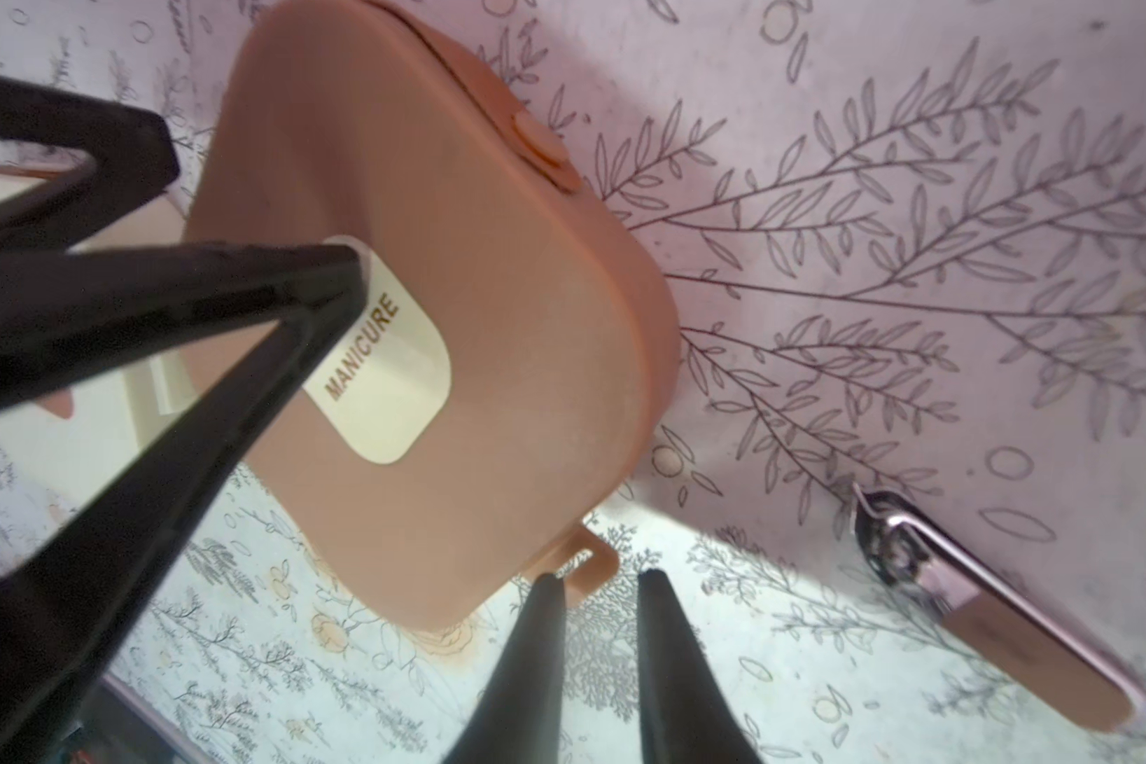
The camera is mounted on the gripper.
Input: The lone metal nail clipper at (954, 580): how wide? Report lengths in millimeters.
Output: 13 mm.
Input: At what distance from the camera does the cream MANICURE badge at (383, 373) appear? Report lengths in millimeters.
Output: 99 mm.
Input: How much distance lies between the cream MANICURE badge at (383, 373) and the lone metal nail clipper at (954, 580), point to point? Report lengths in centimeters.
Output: 11 cm.
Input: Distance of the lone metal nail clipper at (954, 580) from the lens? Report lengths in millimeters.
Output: 82 mm.
